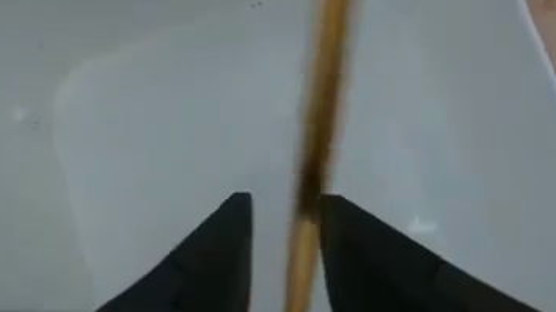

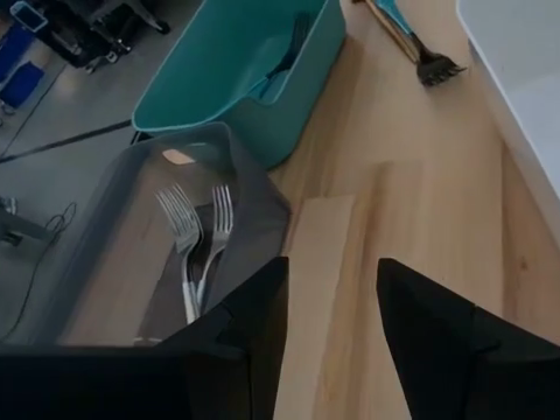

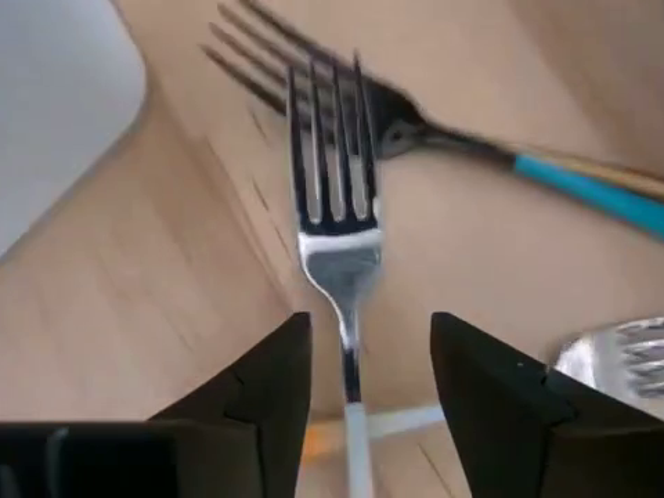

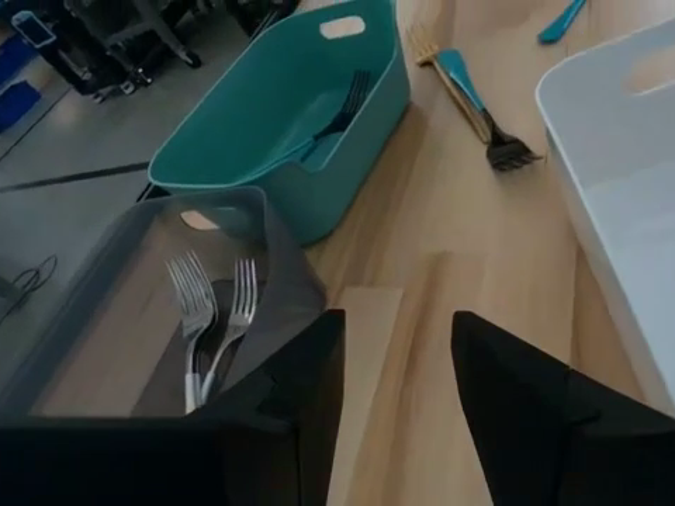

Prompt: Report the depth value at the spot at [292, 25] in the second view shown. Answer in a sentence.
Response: The spot at [292, 25] in the second view shown sits 412mm from the camera.

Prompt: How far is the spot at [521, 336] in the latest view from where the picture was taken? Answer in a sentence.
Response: The distance between the lens and the spot at [521, 336] in the latest view is 219mm.

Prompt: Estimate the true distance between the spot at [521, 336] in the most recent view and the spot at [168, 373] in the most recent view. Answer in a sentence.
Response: The distance from the spot at [521, 336] in the most recent view to the spot at [168, 373] in the most recent view is 229mm.

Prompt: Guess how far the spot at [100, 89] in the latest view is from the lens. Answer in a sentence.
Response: In camera coordinates, the spot at [100, 89] in the latest view has a depth of 3970mm.

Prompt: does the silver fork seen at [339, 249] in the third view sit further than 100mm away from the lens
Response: yep

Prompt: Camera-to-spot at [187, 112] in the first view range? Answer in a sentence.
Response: Seen from the camera, the spot at [187, 112] in the first view lies at a depth of 170mm.

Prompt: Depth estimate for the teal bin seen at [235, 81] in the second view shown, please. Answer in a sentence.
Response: The teal bin seen at [235, 81] in the second view shown sits 419mm from the camera.

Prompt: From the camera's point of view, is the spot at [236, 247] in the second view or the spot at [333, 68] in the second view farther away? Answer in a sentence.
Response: Of the spot at [333, 68] in the second view and the spot at [236, 247] in the second view, the camera is farther from the spot at [333, 68] in the second view.

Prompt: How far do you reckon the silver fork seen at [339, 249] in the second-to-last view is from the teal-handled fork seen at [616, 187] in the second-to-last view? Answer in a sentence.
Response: From the silver fork seen at [339, 249] in the second-to-last view to the teal-handled fork seen at [616, 187] in the second-to-last view it is 85mm.

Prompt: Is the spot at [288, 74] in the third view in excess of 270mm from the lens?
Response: nope

